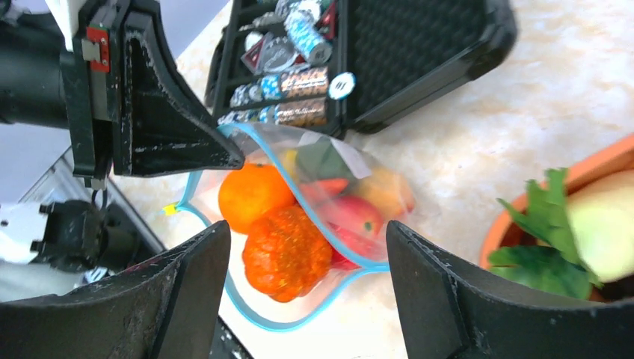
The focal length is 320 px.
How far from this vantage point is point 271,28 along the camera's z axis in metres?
0.526

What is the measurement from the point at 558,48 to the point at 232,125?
460 millimetres

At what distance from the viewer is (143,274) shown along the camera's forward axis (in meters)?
0.084

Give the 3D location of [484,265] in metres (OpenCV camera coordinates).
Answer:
(0.115, 0.058, 0.221)

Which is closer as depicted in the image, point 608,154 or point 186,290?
point 186,290

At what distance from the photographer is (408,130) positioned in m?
0.458

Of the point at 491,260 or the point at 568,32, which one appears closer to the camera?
the point at 491,260

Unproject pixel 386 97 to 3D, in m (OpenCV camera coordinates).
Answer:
(0.086, -0.104, 0.400)

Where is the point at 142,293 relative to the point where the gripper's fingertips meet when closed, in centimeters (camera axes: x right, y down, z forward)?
(-3.5, 0.4, -7.7)

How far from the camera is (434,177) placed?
42.4cm

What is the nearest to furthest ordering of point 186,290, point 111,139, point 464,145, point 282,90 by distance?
point 186,290 → point 111,139 → point 464,145 → point 282,90

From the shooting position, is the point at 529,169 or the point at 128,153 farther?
the point at 529,169

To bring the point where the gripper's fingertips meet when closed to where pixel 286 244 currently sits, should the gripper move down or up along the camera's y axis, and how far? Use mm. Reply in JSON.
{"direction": "down", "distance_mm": 29}

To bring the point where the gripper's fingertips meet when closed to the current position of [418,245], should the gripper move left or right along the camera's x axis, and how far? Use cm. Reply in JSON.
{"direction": "right", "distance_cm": 3.9}

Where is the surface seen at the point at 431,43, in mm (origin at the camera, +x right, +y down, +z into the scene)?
(127, -154, 357)

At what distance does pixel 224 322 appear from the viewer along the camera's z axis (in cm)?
44.3

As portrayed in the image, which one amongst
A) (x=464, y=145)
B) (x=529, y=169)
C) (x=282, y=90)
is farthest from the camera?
(x=282, y=90)

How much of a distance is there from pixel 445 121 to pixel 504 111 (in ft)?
0.245

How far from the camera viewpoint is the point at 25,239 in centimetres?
37.2

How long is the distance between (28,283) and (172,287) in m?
0.674

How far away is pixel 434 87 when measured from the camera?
331mm

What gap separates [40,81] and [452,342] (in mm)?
209

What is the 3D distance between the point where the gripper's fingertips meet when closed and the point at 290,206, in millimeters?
146

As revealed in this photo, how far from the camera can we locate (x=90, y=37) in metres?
0.142

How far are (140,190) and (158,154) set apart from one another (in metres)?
0.418

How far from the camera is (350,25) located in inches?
19.11

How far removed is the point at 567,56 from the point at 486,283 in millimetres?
492
